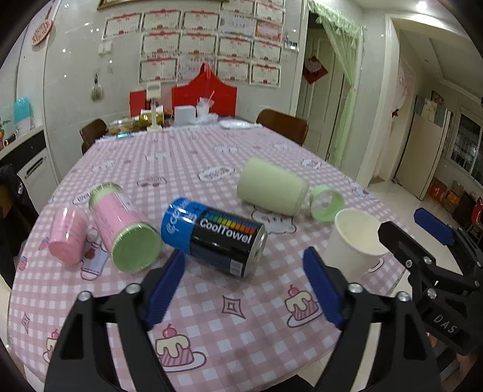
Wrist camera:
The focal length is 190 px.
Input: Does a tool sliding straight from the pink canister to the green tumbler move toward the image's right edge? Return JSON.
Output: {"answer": "yes"}
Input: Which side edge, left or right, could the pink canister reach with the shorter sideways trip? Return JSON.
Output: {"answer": "left"}
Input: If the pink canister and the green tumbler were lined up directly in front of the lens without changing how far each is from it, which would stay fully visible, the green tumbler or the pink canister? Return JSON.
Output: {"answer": "the pink canister"}
